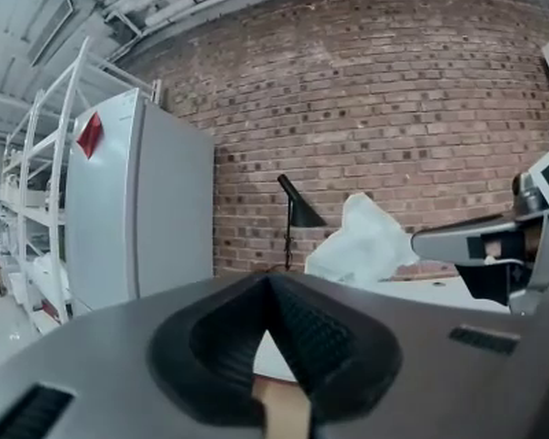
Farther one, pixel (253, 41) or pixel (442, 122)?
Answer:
pixel (253, 41)
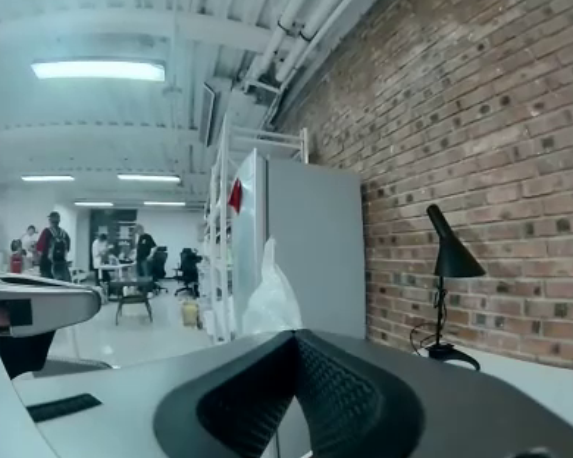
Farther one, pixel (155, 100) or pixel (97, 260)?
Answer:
pixel (97, 260)
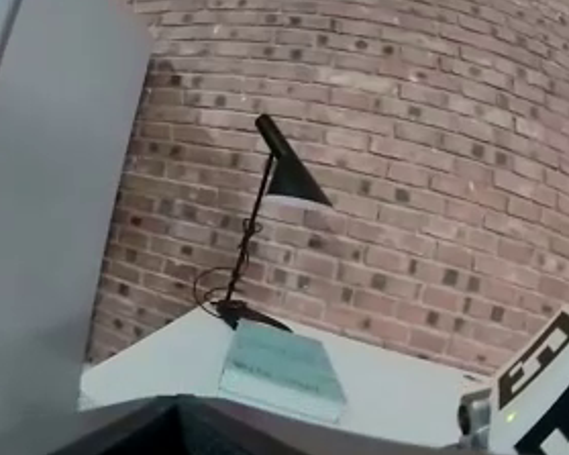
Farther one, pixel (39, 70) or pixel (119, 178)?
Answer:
pixel (119, 178)
